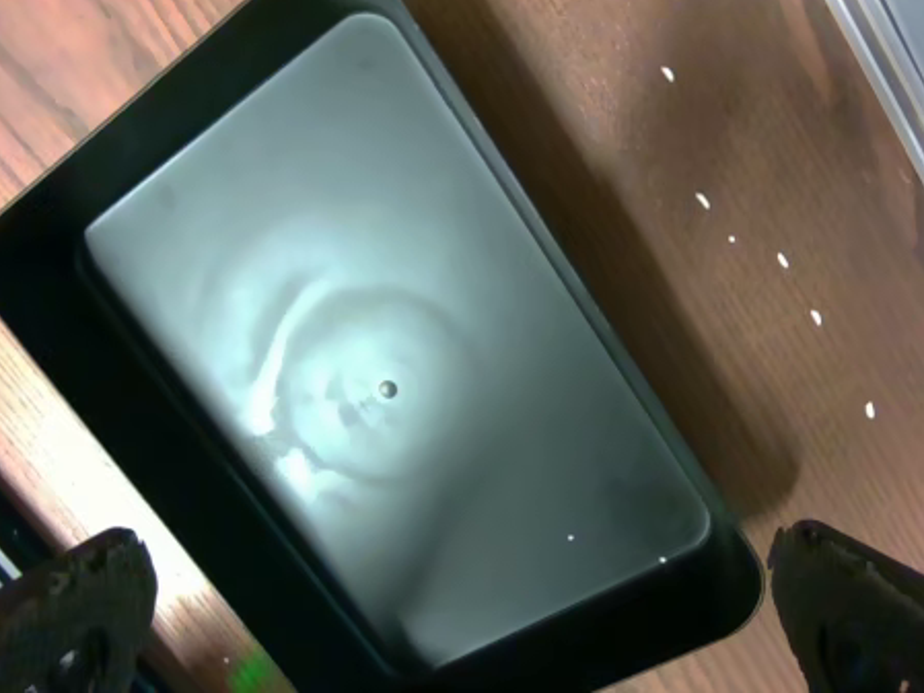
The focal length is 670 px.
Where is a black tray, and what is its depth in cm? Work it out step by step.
Position in the image: (38, 262)
Endpoints: (167, 527), (566, 261)
Span in the image = sqrt((566 - 167)**2 + (527 - 261)**2) = 480 px
Real span ~ 18.7 cm
Distance from the camera = focal length * real span / span in the image = 670 * 18.7 / 480 = 26.1 cm
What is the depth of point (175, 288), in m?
0.277
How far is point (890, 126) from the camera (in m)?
0.228
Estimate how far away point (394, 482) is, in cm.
28.5
